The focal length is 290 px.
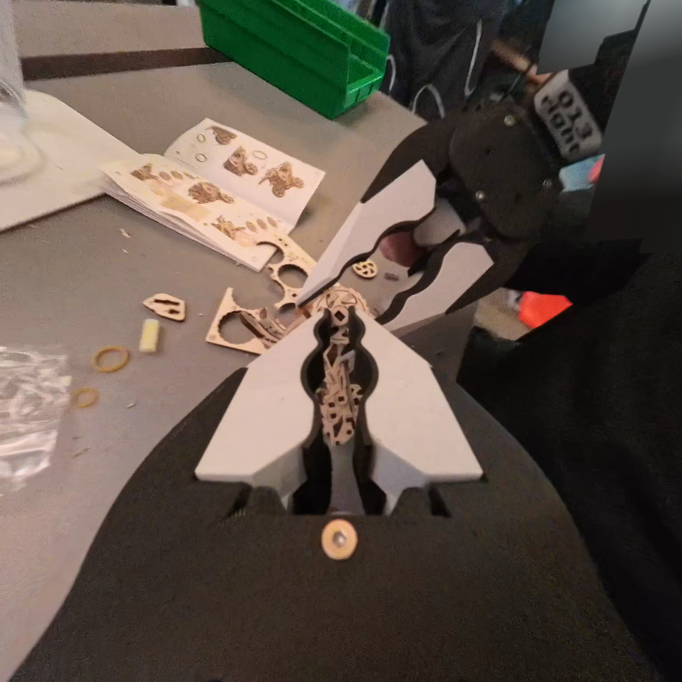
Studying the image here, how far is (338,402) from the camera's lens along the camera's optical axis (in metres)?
0.17

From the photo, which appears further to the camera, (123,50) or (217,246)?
(123,50)

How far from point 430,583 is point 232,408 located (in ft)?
0.19

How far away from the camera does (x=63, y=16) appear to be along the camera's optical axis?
40.7cm

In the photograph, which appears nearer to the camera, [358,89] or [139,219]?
[139,219]

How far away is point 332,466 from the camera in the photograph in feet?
0.71

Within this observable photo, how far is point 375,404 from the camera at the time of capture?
80 millimetres

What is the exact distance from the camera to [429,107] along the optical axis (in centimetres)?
121.8

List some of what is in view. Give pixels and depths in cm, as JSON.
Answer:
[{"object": "punched wooden sheet", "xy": [239, 324], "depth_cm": 25.0}, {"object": "instruction booklet", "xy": [221, 188], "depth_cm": 32.3}, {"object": "green bin", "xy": [295, 48], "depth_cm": 45.7}]

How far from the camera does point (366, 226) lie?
5.98 inches

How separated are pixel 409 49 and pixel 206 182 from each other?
4.366ft

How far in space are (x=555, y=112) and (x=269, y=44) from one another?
0.54 m

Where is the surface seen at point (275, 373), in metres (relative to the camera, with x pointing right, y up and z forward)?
(-0.021, -0.010, 0.092)

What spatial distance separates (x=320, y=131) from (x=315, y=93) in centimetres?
7.7

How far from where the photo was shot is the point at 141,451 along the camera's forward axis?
181 millimetres

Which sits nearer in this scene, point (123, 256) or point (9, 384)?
point (9, 384)

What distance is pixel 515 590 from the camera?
0.04 metres

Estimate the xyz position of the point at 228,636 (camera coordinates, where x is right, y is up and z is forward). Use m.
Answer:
(-0.015, -0.041, 0.039)
